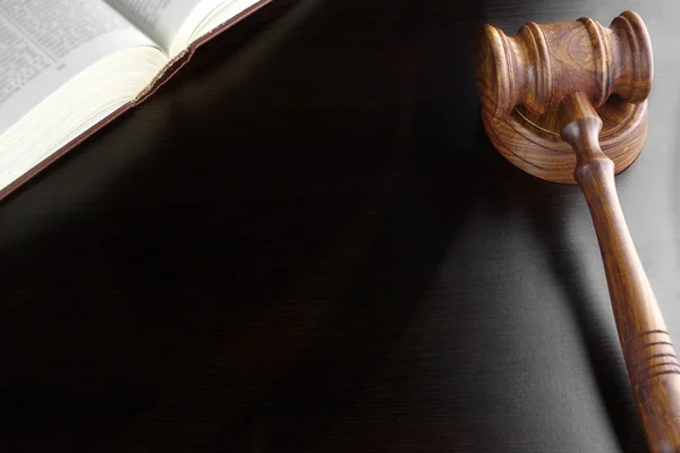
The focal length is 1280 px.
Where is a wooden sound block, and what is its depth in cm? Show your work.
Location: (559, 75)
Endpoints: (482, 109), (652, 68)
Span in the image = √((652 - 482)² + (109 - 68)²) = 175 px
True span ≈ 9.5 cm
Depth = focal length × true span / span in the image = 1280 × 9.5 / 175 = 69.5 cm
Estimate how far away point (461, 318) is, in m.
0.675
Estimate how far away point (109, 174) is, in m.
0.747
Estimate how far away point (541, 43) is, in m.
0.685
